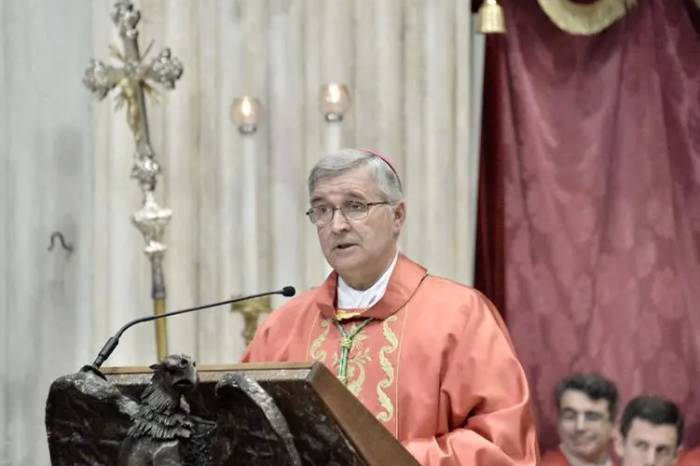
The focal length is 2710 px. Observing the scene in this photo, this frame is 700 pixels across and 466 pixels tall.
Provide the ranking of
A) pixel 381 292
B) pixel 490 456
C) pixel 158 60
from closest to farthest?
pixel 490 456, pixel 381 292, pixel 158 60

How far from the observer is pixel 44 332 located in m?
13.2

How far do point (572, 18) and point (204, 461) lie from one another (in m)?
7.07

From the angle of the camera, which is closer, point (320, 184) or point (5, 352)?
point (320, 184)

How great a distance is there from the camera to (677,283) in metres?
12.6

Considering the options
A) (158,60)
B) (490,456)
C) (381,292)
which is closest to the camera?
(490,456)

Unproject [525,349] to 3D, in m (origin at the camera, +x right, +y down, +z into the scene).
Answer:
(0.81, 0.54, 12.60)

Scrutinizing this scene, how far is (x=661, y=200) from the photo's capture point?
1265cm

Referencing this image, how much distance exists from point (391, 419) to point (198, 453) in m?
2.13

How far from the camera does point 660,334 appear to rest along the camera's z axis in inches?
496

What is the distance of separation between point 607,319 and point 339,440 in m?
7.49

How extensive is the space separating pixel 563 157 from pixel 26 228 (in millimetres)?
2659

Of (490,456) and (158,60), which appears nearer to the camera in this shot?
(490,456)

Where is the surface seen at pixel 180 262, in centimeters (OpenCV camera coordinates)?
(-79, 14, 1258)

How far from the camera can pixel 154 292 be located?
458 inches

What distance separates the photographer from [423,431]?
7481mm

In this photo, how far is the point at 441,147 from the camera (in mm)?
12361

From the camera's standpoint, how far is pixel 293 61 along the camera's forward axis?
12.6 meters

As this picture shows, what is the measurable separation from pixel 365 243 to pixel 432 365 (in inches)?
15.5

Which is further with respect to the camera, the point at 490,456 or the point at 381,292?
the point at 381,292

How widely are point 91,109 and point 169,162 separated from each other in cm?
70

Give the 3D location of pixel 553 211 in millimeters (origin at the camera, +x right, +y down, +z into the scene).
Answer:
(945, -102, 12620)

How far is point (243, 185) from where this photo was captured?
12514mm
